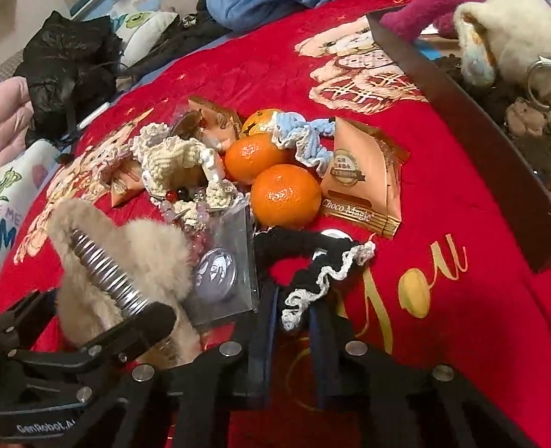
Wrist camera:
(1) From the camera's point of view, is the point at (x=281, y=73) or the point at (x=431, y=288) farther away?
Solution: The point at (x=281, y=73) sits farther back.
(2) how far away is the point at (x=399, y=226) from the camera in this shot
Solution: Approximately 12.7 centimeters.
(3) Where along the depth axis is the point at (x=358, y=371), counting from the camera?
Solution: About 7.1 centimeters.
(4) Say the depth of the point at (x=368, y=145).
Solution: The depth is 12.7 centimeters.
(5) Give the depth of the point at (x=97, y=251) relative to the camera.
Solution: I'd say 13.1 centimeters.
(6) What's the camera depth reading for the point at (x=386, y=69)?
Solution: Its depth is about 22.3 centimeters.
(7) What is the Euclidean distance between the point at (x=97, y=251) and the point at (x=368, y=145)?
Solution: Just about 14.9 centimeters.
